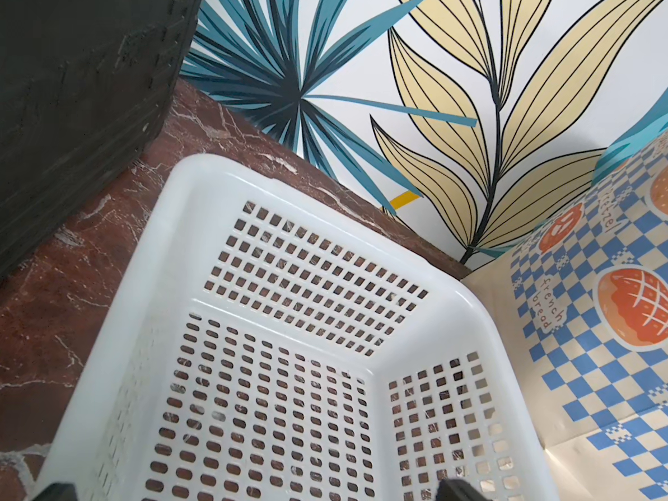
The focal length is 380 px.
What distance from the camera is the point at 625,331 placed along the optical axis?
0.305 metres

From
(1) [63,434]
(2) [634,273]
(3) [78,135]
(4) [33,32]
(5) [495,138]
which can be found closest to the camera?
(1) [63,434]

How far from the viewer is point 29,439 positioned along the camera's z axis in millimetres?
168

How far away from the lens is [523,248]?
443mm

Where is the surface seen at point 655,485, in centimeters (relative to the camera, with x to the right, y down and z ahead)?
(21.9, 15.6, 30.4)

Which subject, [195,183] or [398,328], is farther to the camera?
[398,328]

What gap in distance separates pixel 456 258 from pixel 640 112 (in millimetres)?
259

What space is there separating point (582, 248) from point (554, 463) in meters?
0.160

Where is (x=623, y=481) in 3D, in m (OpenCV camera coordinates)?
(0.202, 0.157, 0.308)

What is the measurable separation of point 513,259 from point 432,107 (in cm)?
20.4

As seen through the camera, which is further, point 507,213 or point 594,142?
point 507,213

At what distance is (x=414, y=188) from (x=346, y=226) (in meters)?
0.339

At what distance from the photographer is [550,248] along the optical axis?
15.47 inches

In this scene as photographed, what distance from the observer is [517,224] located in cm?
62.3

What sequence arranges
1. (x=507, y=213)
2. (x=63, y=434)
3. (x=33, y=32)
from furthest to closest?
1. (x=507, y=213)
2. (x=33, y=32)
3. (x=63, y=434)

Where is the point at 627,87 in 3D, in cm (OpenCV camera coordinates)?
(31.8, -16.7, 51.5)

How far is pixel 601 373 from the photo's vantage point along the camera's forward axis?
31.0cm

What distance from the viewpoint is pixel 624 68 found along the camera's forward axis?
0.504 metres

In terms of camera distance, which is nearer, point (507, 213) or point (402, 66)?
point (402, 66)

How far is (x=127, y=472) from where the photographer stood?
0.184 metres

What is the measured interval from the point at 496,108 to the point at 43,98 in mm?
501

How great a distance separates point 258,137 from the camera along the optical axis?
0.490m
